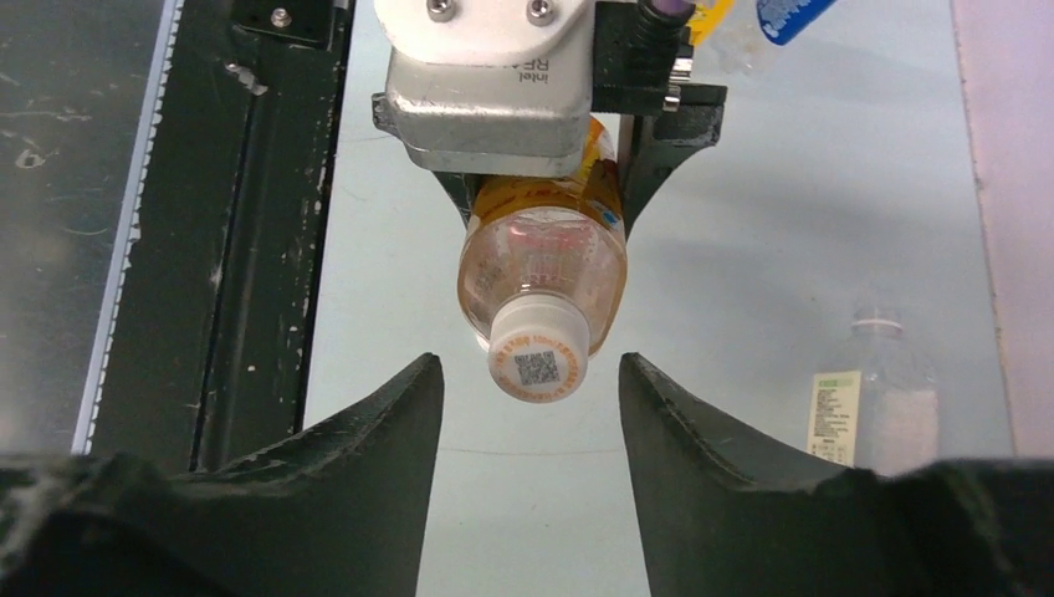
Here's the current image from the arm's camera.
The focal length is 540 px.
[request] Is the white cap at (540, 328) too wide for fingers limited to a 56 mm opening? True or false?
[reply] False.
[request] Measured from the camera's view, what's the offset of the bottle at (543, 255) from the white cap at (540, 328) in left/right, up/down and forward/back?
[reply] Right by 2 mm / up by 22 mm / forward by 20 mm.
